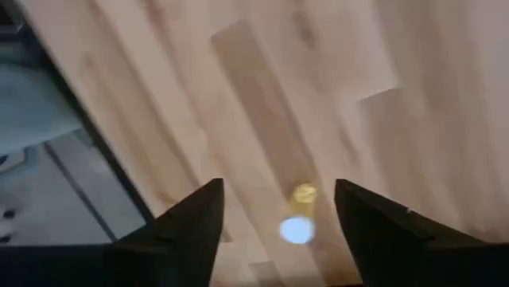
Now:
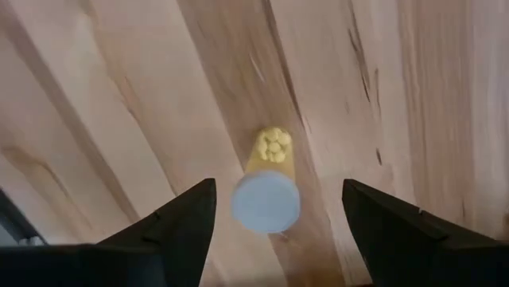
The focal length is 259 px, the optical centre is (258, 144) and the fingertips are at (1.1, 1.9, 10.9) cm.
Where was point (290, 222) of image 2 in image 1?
[313, 237]
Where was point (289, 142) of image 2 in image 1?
[313, 191]
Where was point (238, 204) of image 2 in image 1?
[285, 227]
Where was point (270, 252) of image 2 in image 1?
[309, 257]
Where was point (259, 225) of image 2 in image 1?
[297, 238]
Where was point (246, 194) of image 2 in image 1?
[290, 221]
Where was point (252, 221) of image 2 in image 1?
[293, 236]
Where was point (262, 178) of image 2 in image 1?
[297, 214]
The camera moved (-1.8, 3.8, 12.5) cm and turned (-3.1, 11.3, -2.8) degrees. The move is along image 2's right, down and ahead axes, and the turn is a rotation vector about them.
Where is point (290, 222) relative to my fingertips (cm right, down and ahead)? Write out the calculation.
Same point in image 1: (313, 237)
Lens distortion: small
Corrected for the turn = (313, 237) rotated by (3.1, -11.3, 2.8) degrees = (257, 221)
Disparity in x = 257 - 290 = -33 px
Pixels from centre = 257 - 258 = -1 px
Depth = (focal length · move right - pixels from centre · move ahead) / disparity = (259 · (-1.8) - (-1) · 12.5) / (-33) = (-466.2 - (-12.5)) / (-33) = -453.7 / (-33) = 13.7 cm
Right of the camera = (x - centre x) · depth / focal length = (290 - 258) · 13.7 / 259 = 1.7 cm
Down from the camera = (y - centre y) · depth / focal length = (222 - 144) · 13.7 / 259 = 4.1 cm
Offset = (right, down, depth) - fingertips = (1.7, 4.1, 13.7) - (1.1, 1.9, 10.9) = (0.6, 2.2, 2.8) cm
Is that point where the fingertips would close? no
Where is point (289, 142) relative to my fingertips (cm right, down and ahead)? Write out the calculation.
Same point in image 1: (313, 191)
Lens distortion: small
Corrected for the turn = (313, 191) rotated by (3.1, -11.3, 2.8) degrees = (259, 177)
Disparity in y = 177 - 142 = 35 px
Pixels from centre = 177 - 144 = 33 px
Depth = (focal length · move down - pixels from centre · move ahead) / disparity = (259 · 3.8 - 33 · 12.5) / 35 = (984.2 - 412.5) / 35 = 571.7 / 35 = 16.3 cm
Right of the camera = (x - centre x) · depth / focal length = (289 - 258) · 16.3 / 259 = 2.0 cm
Down from the camera = (y - centre y) · depth / focal length = (142 - 144) · 16.3 / 259 = -0.1 cm
Offset = (right, down, depth) - fingertips = (2.0, -0.1, 16.3) - (1.1, 1.9, 10.9) = (0.9, -2.0, 5.4) cm
Is that point where the fingertips would close? no
